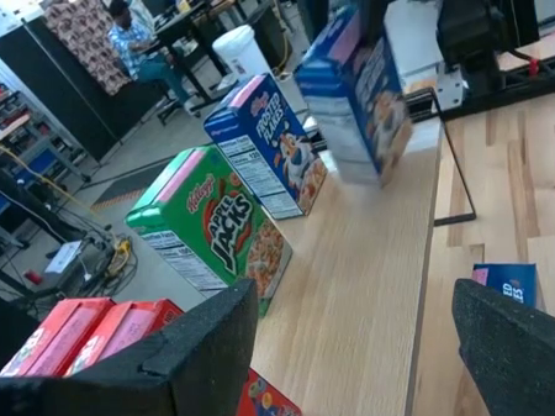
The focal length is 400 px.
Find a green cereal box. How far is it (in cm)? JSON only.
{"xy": [197, 216], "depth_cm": 27.6}
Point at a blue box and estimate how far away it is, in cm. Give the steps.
Pixel: (252, 125)
Edge pixels: (230, 93), (312, 204)
Apparent span = sqrt((312 - 230)^2 + (204 - 93)^2) = 138 px
Actual span: about 12.7 cm
Distance = focal length * actual span / apparent span = 400 * 12.7 / 138 = 36.8 cm
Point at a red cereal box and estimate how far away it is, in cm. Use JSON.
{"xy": [269, 415], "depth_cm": 21.6}
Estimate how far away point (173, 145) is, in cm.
401.8
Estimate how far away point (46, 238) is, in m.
3.65
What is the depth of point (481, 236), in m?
0.46
